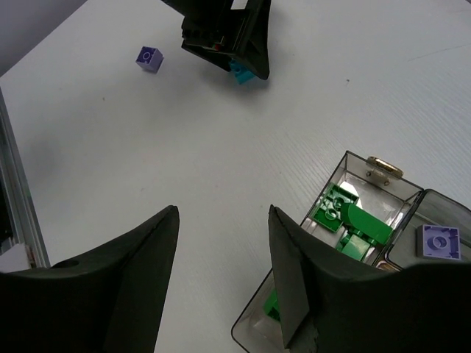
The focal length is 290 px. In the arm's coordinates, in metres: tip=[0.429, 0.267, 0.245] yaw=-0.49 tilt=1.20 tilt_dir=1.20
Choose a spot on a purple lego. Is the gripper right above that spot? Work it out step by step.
Purple lego: pixel (149, 60)
Spot straight below the gripper: (286, 245)
Error right in the picture ≈ -0.207 m
Error up in the picture ≈ 0.301 m
Picture right, in the arm's axes = (cos(yaw), sin(yaw)) = (cos(-0.49), sin(-0.49)) = (0.882, -0.471)
Picture up, in the arm's axes = (-sin(yaw), cos(yaw)) = (0.471, 0.882)
Move = error right × picture right + error up × picture up = -0.207 × (0.882, -0.471) + 0.301 × (0.471, 0.882) = (-0.041, 0.363) m
Goal = tip + move = (0.429, 0.267) + (-0.041, 0.363) = (0.388, 0.630) m
Distance to move = √((-0.041)² + 0.363²) = 0.365 m
Lined up (within 0.02 m)? 0.365 ≥ 0.02, so no
